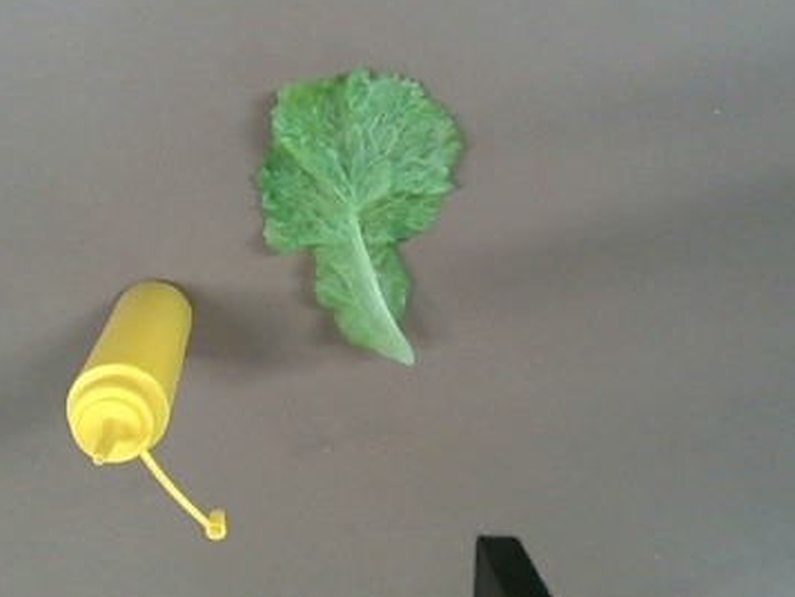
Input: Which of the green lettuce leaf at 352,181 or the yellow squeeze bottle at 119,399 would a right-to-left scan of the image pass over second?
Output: The yellow squeeze bottle
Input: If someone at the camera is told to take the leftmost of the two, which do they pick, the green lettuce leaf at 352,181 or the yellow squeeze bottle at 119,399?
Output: The yellow squeeze bottle
